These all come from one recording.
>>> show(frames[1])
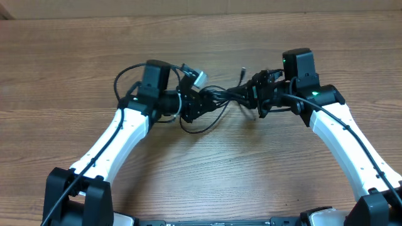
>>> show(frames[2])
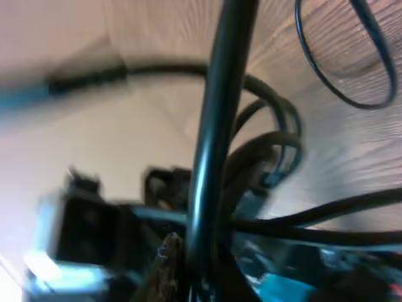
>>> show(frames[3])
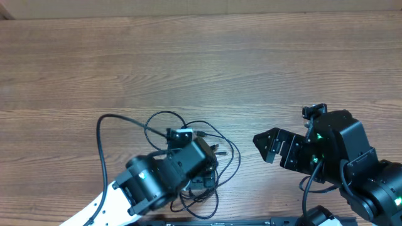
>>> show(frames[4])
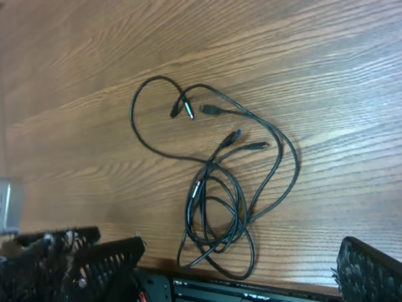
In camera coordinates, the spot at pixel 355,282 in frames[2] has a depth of 422 mm.
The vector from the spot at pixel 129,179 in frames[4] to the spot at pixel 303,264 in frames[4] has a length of 347 mm.
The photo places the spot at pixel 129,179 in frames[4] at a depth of 543 mm.
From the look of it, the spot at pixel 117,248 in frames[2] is 172 mm from the camera.
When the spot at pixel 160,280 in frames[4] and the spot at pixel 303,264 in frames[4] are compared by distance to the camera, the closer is the spot at pixel 303,264 in frames[4].
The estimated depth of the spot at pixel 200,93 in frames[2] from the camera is 566 mm.
